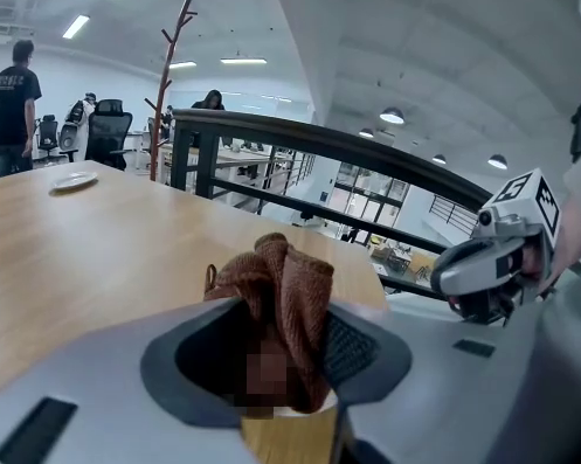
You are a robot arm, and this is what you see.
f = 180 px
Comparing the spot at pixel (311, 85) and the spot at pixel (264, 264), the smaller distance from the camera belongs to the spot at pixel (264, 264).
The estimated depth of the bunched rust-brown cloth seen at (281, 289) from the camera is 10.1 centimetres.
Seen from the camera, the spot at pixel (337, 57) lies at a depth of 225.2 centimetres.
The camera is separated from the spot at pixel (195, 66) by 261.0 centimetres.
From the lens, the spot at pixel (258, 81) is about 296.5 centimetres away.
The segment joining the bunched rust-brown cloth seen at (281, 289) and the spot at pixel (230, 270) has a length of 3.4 centimetres.
